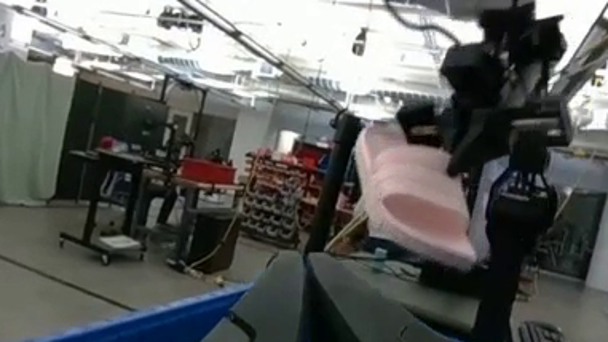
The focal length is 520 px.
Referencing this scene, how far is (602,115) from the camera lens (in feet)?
18.22

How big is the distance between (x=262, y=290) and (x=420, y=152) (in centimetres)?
48.4

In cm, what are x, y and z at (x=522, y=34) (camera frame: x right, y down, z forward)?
(22.3, -14.0, 55.4)

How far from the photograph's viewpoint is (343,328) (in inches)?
2.96

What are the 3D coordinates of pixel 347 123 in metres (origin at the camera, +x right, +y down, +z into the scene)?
(0.099, -0.111, 1.246)

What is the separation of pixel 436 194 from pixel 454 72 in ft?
0.47

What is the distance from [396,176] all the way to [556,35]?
22.6 cm

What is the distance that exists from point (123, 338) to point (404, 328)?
0.47 metres

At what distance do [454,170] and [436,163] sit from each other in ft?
0.06

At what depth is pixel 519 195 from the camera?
2.467 ft

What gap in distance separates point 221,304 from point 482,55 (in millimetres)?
407

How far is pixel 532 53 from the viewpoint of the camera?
1.822ft

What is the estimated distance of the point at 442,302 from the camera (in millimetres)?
1230

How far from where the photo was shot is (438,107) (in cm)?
63.0

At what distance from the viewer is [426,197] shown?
19.96 inches

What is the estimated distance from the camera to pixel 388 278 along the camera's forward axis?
4.492 feet

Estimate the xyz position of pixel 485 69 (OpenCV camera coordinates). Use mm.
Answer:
(183, -103, 545)

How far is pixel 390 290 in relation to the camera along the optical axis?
1.24m
